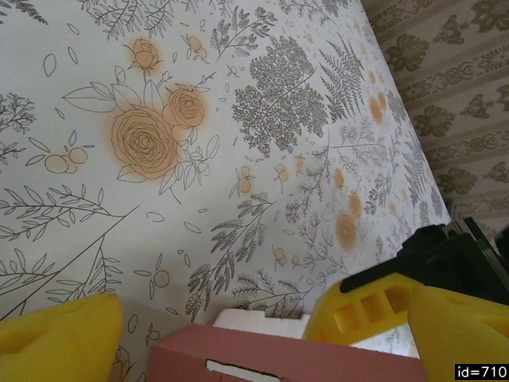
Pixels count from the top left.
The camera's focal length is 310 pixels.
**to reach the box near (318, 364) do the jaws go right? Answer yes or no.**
Yes.

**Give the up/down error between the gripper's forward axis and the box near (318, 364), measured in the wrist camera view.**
Shift 2.8 cm down to line up.

